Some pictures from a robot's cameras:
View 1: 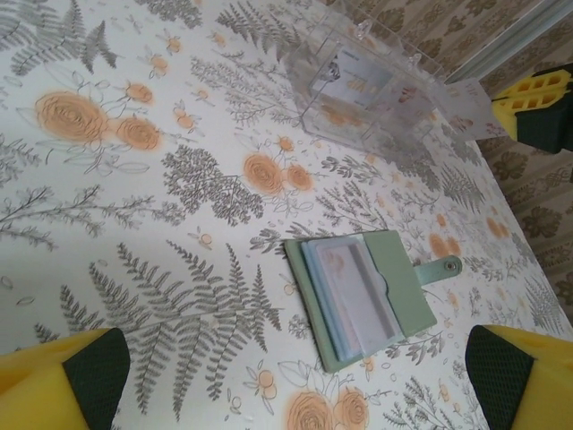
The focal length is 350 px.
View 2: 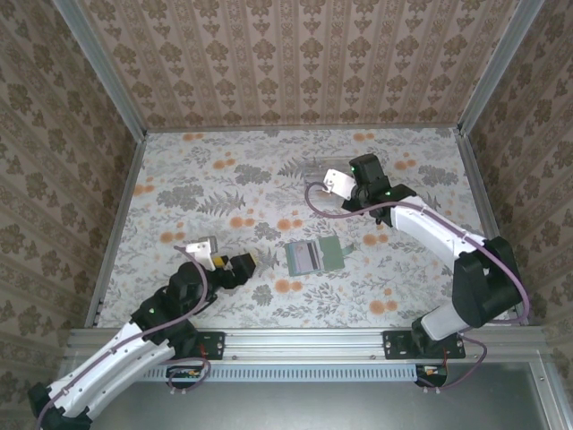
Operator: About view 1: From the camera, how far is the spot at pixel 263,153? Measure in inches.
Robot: 12.7 in
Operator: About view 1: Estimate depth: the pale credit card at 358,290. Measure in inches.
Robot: 11.6 in
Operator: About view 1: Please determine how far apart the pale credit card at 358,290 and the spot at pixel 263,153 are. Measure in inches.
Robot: 5.9 in
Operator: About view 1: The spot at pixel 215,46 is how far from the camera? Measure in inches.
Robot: 13.8 in
